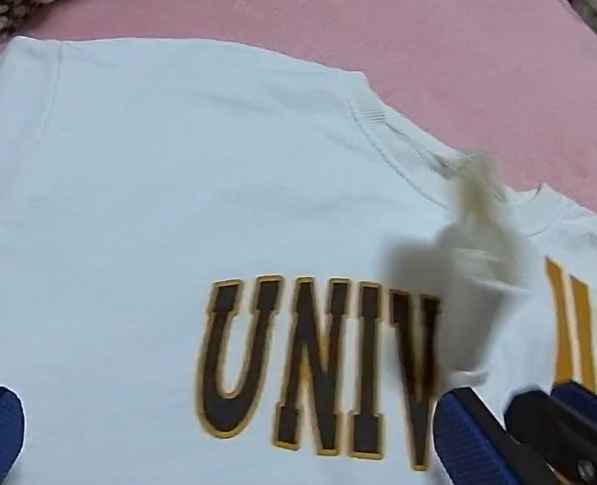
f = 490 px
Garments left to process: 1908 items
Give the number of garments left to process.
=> 1908 items
If you measured from the camera, how much farther would the spot at (230, 189) be than the white sweatshirt at pixel (35, 271)? Roughly is fine.
=> approx. 6 centimeters
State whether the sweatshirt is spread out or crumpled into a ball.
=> spread out flat
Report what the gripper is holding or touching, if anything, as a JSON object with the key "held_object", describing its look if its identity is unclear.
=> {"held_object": "blurry white object with a pale cream tuft on top"}
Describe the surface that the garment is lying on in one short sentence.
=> The garment is lying on a soft-looking pink surface.
